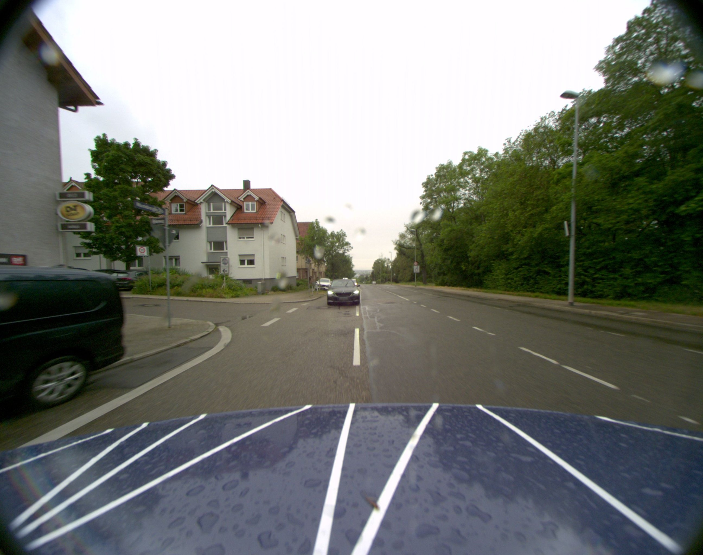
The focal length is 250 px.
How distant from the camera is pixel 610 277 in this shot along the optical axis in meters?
13.1

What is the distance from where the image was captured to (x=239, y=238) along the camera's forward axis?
24.9 m

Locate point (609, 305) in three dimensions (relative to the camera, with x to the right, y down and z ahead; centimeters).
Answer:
(1079, 107, 1038)

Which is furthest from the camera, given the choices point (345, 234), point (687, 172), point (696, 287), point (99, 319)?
point (345, 234)

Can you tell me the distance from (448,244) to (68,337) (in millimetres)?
35306

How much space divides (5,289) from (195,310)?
34.5 ft

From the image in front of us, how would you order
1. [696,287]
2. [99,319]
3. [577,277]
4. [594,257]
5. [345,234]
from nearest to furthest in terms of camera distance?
[99,319]
[696,287]
[594,257]
[577,277]
[345,234]

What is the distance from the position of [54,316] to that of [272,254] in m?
22.8

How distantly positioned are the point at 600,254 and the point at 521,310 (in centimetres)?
800

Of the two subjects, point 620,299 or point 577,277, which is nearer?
point 620,299

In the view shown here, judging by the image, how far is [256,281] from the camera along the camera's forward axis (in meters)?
25.0

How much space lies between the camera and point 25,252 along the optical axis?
7514mm

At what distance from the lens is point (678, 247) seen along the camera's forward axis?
35.0 feet

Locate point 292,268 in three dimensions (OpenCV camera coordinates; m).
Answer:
(-8.23, -1.53, 33.49)

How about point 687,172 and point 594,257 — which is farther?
point 594,257

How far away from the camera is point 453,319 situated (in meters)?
7.97

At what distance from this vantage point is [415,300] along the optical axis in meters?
13.9

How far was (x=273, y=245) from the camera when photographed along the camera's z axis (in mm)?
25907

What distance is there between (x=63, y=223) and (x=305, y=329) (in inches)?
346

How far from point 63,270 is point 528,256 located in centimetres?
2574

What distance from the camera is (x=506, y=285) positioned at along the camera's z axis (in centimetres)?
2192

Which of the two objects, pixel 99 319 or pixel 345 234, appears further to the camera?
pixel 345 234

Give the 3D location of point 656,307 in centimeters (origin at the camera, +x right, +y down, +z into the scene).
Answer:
(1188, 105, 965)
